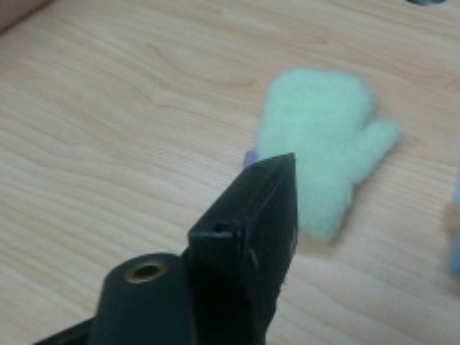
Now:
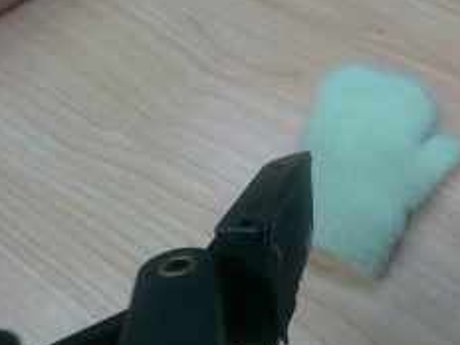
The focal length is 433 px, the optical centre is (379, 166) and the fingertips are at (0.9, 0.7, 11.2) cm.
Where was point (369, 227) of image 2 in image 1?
[321, 199]
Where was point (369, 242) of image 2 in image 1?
[321, 211]
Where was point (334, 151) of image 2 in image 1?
[286, 142]
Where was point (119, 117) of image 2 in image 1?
[88, 135]
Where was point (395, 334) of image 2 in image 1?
[351, 288]
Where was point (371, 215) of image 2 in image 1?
[322, 189]
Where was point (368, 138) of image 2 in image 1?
[315, 127]
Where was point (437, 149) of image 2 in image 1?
[376, 132]
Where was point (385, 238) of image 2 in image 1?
[335, 207]
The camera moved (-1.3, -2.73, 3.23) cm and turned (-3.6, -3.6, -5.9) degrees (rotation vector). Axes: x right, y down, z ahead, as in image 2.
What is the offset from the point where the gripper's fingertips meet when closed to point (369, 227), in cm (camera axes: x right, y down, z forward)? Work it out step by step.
In image 1: (321, 199)
Lens distortion: small
With the camera's turn undone = (321, 199) rotated by (3.6, 3.6, 5.9) degrees = (347, 167)
Shift in y = 167 − 227 = -60 px
Pixels from centre = 167 − 166 = 1 px
Depth = (focal length × move down − pixels from centre × move ahead) / shift = (433 × (-2.73) − 1 × 3.23) / (-60) = (-1182.09 − 3.23) / (-60) = -1185.32 / (-60) = 19.8 cm
Right of the camera = (x − centre x) × depth / focal length = (369 − 379) × 19.8 / 433 = -0.5 cm
Down from the camera = (y − centre y) × depth / focal length = (227 − 166) × 19.8 / 433 = 2.8 cm
From the fingertips = (right, down, depth) − fingertips = (-0.5, 2.8, 19.8) − (0.9, 0.7, 11.2) = (-1.4, 2.1, 8.6) cm
Between the fingers? no
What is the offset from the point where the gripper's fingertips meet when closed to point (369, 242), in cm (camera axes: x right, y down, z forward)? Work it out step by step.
In image 1: (321, 211)
Lens distortion: small
With the camera's turn undone = (321, 211) rotated by (3.6, 3.6, 5.9) degrees = (346, 179)
Shift in y = 179 − 242 = -63 px
Pixels from centre = 179 − 166 = 13 px
Depth = (focal length × move down − pixels from centre × move ahead) / shift = (433 × (-2.73) − 13 × 3.23) / (-63) = (-1182.09 − 41.99) / (-63) = -1224.08 / (-63) = 19.4 cm
Right of the camera = (x − centre x) × depth / focal length = (369 − 379) × 19.4 / 433 = -0.4 cm
Down from the camera = (y − centre y) × depth / focal length = (242 − 166) × 19.4 / 433 = 3.4 cm
From the fingertips = (right, down, depth) − fingertips = (-0.4, 3.4, 19.4) − (0.9, 0.7, 11.2) = (-1.3, 2.7, 8.2) cm
Between the fingers? no
